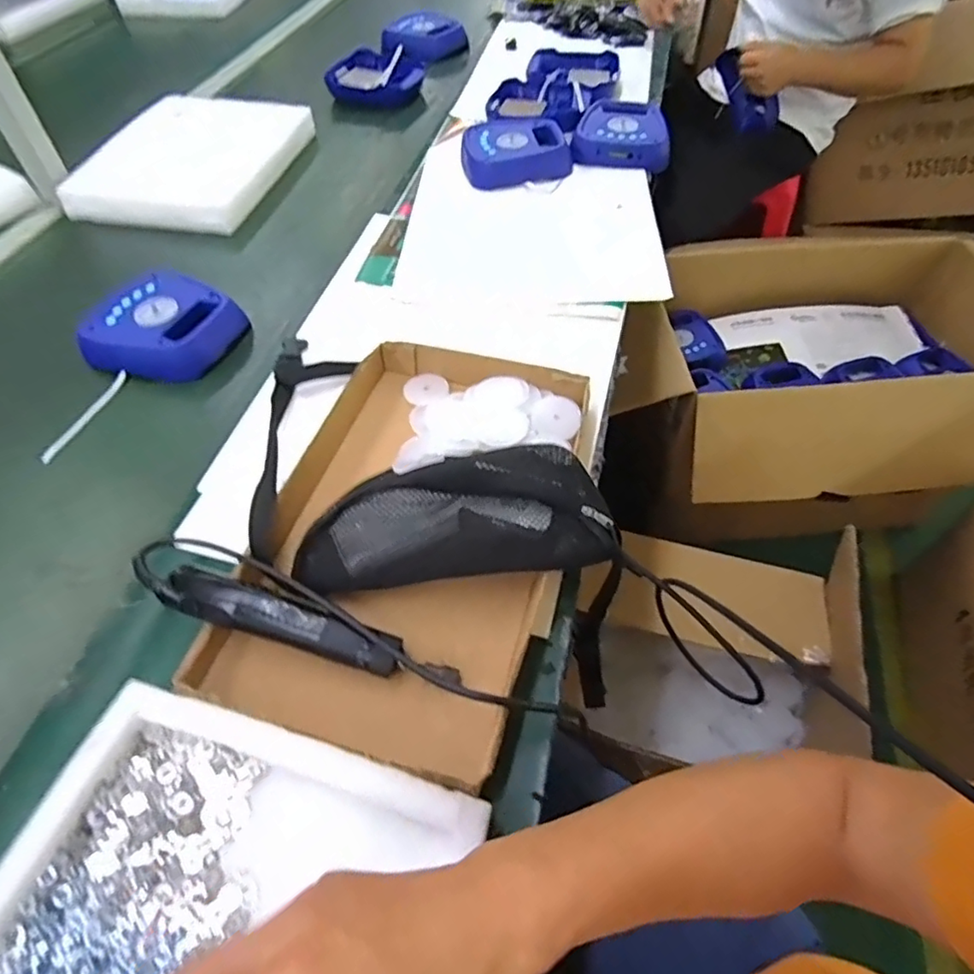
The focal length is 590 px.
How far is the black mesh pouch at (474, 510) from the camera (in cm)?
52.8
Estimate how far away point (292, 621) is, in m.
0.46
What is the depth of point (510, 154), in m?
0.97
